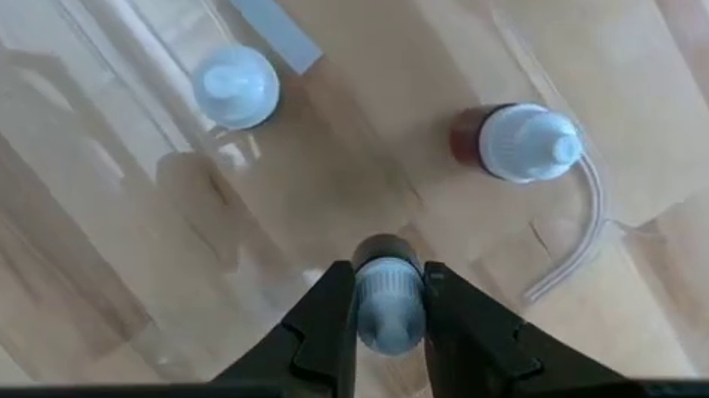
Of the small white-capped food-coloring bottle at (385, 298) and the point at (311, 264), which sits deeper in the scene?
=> the point at (311, 264)
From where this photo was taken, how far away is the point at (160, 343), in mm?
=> approx. 148 millimeters
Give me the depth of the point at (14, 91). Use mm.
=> approx. 133 millimeters
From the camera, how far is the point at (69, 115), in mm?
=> approx. 135 millimeters
